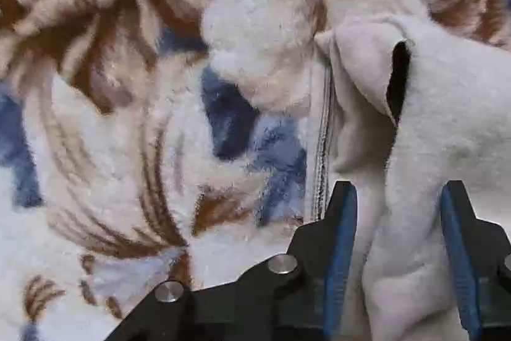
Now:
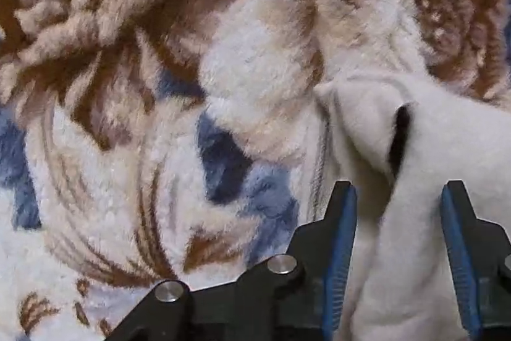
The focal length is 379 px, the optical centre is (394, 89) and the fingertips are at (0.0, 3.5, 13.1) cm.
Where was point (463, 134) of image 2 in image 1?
[466, 74]
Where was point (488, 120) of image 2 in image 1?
[491, 62]
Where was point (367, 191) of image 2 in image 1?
[372, 134]
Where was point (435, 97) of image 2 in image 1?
[436, 38]
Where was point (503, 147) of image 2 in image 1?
[507, 89]
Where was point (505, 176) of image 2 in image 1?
[510, 117]
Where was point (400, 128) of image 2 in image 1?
[399, 64]
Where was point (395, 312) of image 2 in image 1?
[404, 263]
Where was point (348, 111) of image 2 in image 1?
[348, 52]
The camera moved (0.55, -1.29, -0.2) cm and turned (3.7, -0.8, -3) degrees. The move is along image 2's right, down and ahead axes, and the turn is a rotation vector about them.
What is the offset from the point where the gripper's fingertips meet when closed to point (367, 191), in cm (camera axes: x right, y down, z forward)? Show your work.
Same point in image 1: (372, 134)
Lens distortion: small
With the camera's turn undone = (372, 134) rotated by (-3.7, 0.8, 3) degrees = (374, 158)
Shift in y = 158 - 191 = -33 px
Pixels from centre = 158 - 89 = 69 px
Depth = (focal length * move down - pixels from centre * move ahead) / shift = (379 * (-1.29) - 69 * (-0.2)) / (-33) = (-488.91 - (-13.8)) / (-33) = -475.11 / (-33) = 14.4 cm
Right of the camera = (x - centre x) * depth / focal length = (367 - 394) * 14.4 / 379 = -1.0 cm
Down from the camera = (y - centre y) * depth / focal length = (191 - 89) * 14.4 / 379 = 3.9 cm
From the fingertips = (right, down, depth) - fingertips = (-1.0, 3.9, 14.4) - (0.0, 3.5, 13.1) = (-1.0, 0.4, 1.3) cm
Between the fingers? maybe
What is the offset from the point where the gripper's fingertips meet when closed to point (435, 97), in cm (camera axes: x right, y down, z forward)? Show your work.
Same point in image 1: (436, 38)
Lens distortion: small
With the camera's turn undone = (436, 38) rotated by (-3.7, 0.8, 3) degrees = (443, 65)
Shift in y = 65 - 97 = -32 px
Pixels from centre = 65 - 89 = -24 px
Depth = (focal length * move down - pixels from centre * move ahead) / shift = (379 * (-1.29) - (-24) * (-0.2)) / (-32) = (-488.91 - 4.8) / (-32) = -493.71 / (-32) = 15.4 cm
Right of the camera = (x - centre x) * depth / focal length = (435 - 394) * 15.4 / 379 = 1.7 cm
Down from the camera = (y - centre y) * depth / focal length = (97 - 89) * 15.4 / 379 = 0.3 cm
From the fingertips = (right, down, depth) - fingertips = (1.7, 0.3, 15.4) - (0.0, 3.5, 13.1) = (1.7, -3.2, 2.3) cm
Between the fingers? no
